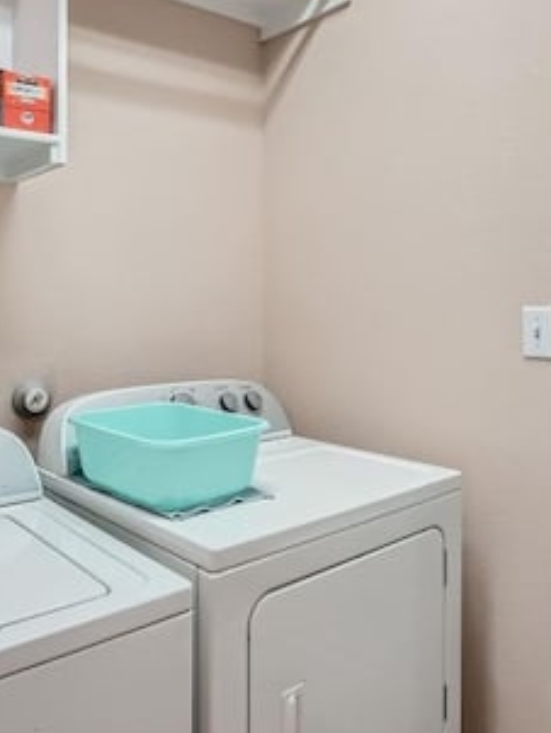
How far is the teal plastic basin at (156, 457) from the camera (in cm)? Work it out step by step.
Endpoints: (71, 429), (266, 429)
Real span ≈ 39.2 cm
Span in pixels = 266 - 71 = 195 px
Focal length ≈ 680 px
Distance from the camera = focal length × real span / span in pixels = 680 × 39.2 / 195 = 136.7 cm
